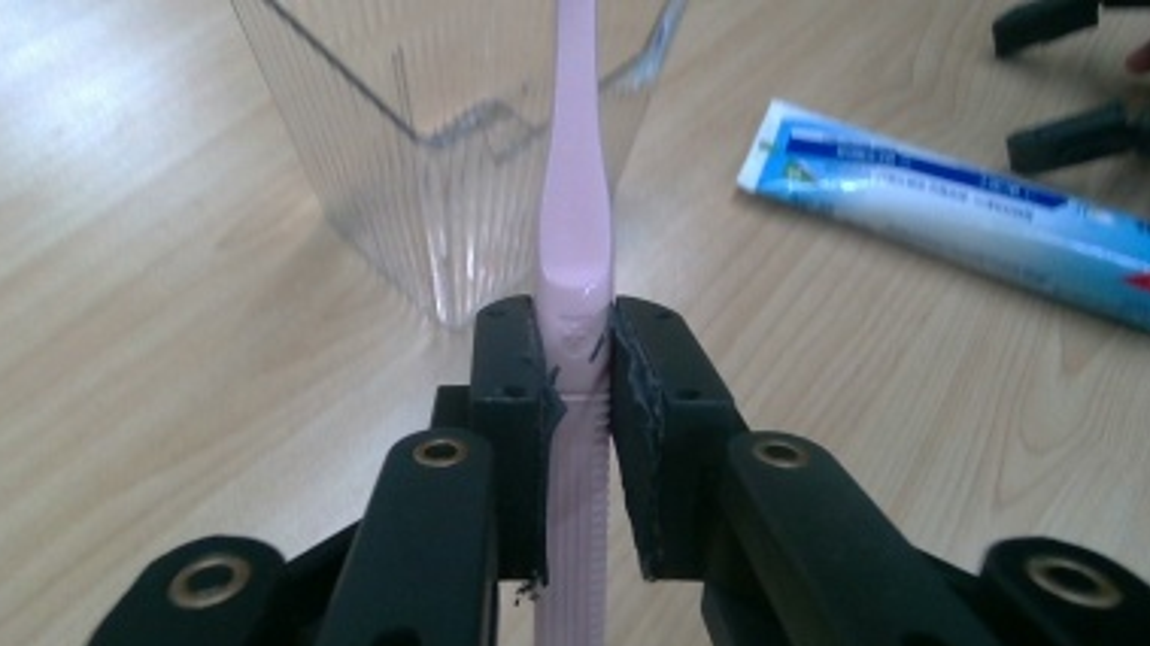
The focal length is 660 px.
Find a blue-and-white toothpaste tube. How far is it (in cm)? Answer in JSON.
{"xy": [1078, 250], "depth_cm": 25.7}
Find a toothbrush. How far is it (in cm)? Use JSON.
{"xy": [571, 286], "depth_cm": 9.4}
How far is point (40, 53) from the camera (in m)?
0.297
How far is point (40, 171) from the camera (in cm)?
27.0
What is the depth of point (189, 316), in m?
0.248
